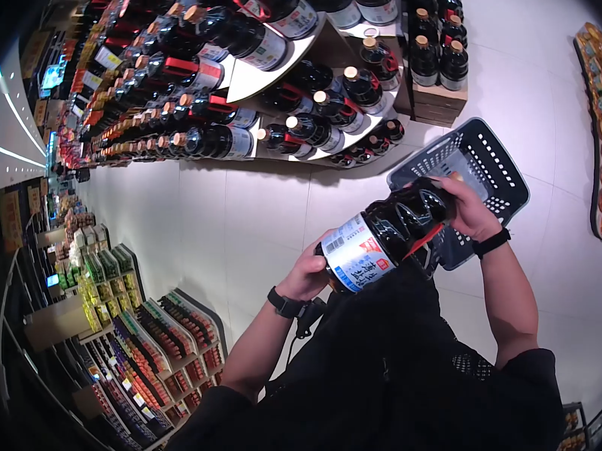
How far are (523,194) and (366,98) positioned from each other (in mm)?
683

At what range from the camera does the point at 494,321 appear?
10.97 inches

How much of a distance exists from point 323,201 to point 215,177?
1120mm

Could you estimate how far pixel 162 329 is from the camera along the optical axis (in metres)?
1.98

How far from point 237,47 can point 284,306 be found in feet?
1.71

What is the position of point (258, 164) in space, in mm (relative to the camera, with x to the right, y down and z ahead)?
(-326, -466, 1730)

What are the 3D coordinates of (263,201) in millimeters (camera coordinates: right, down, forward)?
(-290, -184, 1774)

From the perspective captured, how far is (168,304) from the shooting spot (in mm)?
2449

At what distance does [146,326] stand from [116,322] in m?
0.45

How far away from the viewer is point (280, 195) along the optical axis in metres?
1.68

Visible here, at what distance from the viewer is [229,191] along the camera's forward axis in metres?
1.92

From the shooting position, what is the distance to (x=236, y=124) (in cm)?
65.3

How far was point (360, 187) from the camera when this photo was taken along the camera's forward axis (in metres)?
1.38

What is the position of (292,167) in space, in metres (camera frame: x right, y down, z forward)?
(-0.059, -0.405, 1.581)

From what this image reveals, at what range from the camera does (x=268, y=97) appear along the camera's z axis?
1.963 ft

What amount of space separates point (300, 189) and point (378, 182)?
542mm

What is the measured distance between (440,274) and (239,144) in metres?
1.45

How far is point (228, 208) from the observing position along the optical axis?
1963mm
